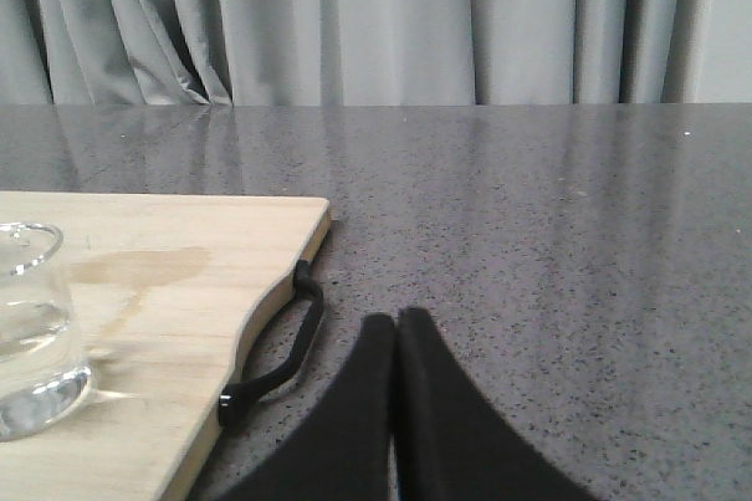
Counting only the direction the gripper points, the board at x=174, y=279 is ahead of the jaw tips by 0.176 m.
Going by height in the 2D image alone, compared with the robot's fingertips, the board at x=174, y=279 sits higher.
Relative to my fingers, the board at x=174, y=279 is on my left.
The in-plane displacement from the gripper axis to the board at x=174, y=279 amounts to 0.113 m to the left and 0.079 m down.
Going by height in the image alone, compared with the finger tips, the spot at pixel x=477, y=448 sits lower.
